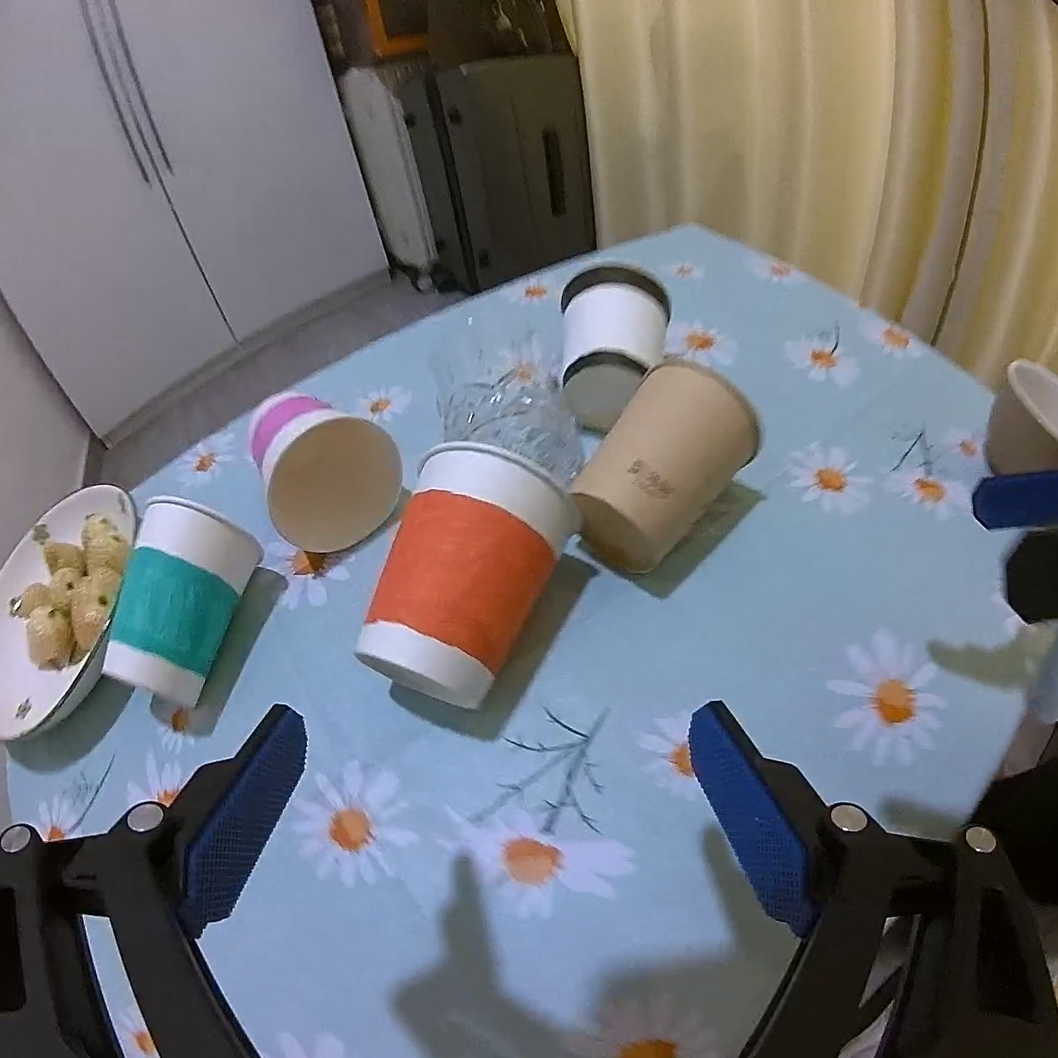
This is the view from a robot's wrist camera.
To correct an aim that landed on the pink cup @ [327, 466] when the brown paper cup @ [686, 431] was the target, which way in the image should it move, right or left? Right
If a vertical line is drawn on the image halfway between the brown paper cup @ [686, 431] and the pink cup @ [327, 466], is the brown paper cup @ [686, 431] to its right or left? Right
